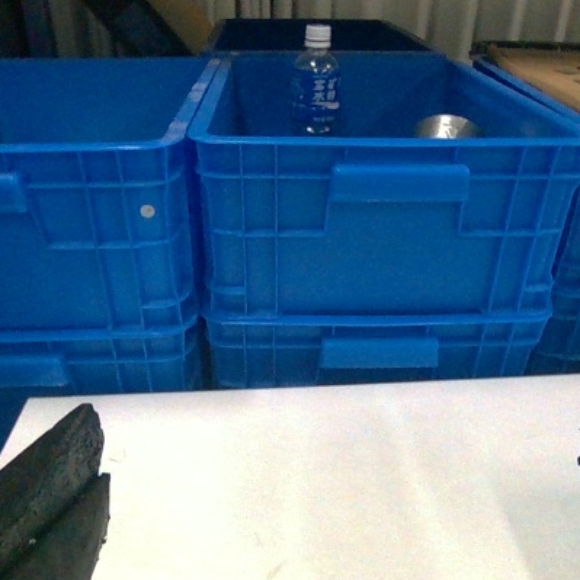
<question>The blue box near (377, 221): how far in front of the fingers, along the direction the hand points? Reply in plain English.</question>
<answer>The remaining forward travel before the fingers are even with the blue box near (377, 221) is 35.7 cm.</answer>
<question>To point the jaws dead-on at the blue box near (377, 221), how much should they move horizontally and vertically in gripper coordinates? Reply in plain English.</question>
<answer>The in-plane displacement from the gripper axis to the blue box near (377, 221) amounts to 5.9 cm to the right and 11.6 cm down.</answer>
